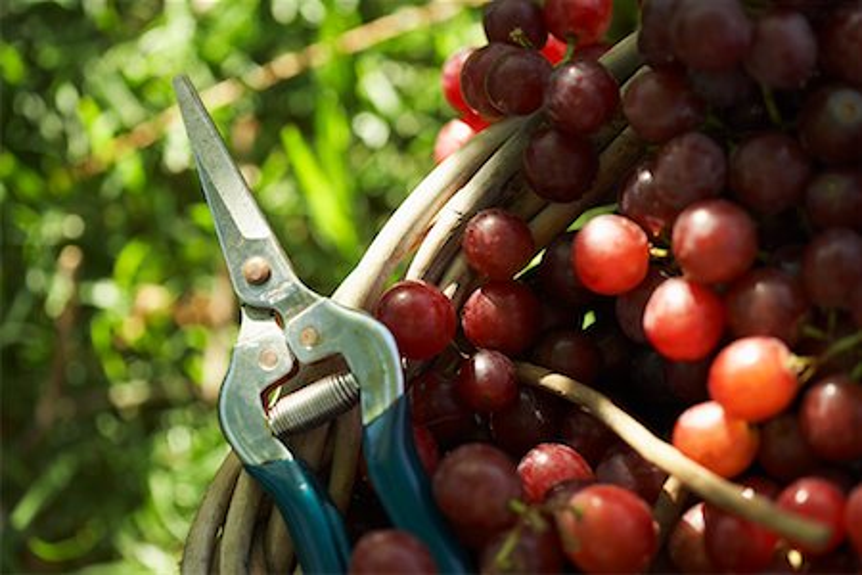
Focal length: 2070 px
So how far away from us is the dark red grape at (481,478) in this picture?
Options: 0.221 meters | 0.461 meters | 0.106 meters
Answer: 0.461 meters
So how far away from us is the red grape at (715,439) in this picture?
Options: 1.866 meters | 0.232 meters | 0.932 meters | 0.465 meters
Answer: 0.465 meters
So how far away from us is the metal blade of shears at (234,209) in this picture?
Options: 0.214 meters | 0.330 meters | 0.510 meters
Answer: 0.510 meters
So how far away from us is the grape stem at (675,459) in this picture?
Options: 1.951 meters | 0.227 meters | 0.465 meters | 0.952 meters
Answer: 0.465 meters
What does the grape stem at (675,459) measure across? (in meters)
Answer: 0.005 meters
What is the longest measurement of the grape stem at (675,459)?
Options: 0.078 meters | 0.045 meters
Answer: 0.078 meters
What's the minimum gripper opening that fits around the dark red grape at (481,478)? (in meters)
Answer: 0.021 meters
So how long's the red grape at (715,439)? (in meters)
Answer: 0.019 meters
